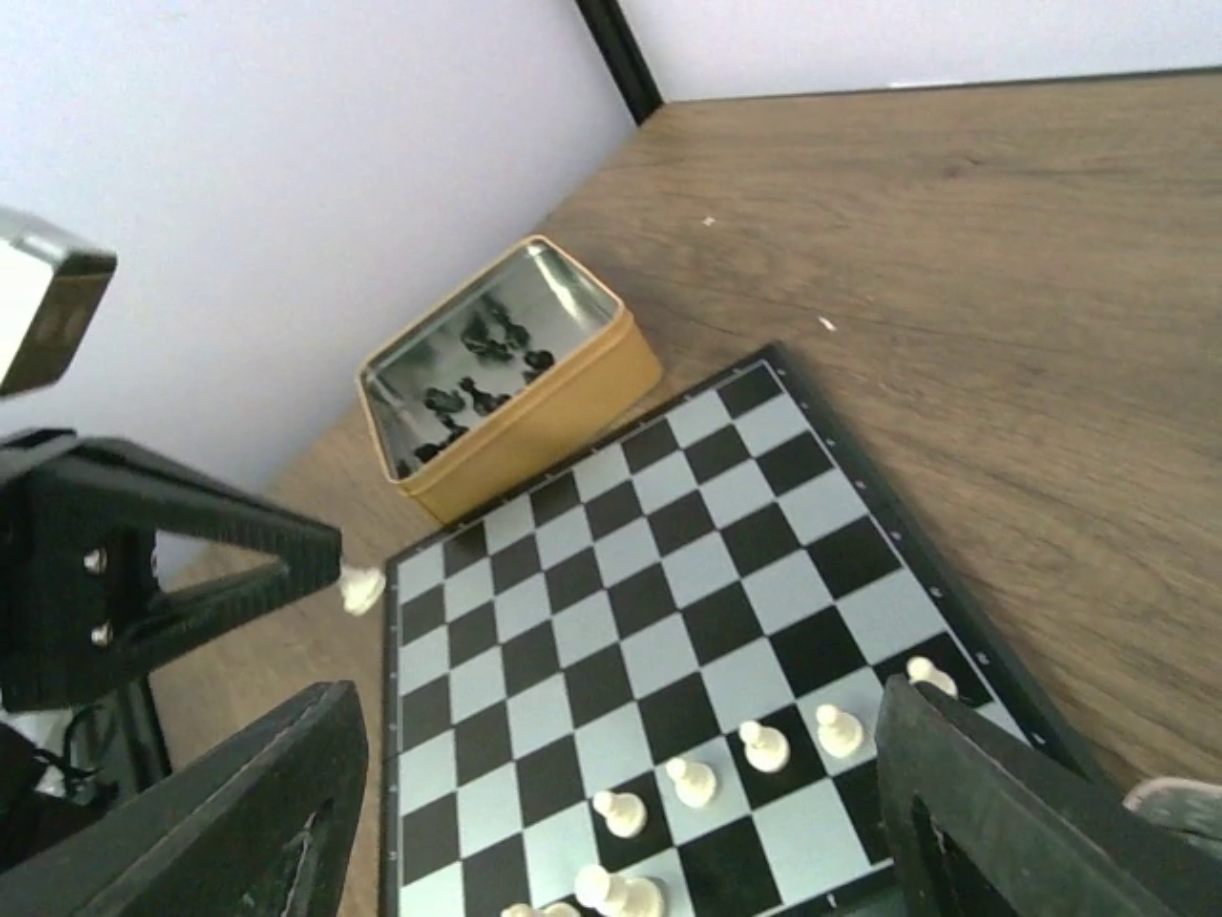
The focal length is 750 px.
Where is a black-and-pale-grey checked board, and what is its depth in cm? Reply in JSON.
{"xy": [715, 572], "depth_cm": 34.5}
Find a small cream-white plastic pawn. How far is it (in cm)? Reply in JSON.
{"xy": [625, 812], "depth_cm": 28.3}
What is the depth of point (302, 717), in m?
0.078
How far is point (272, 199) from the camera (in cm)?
64.8
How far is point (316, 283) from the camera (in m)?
0.692
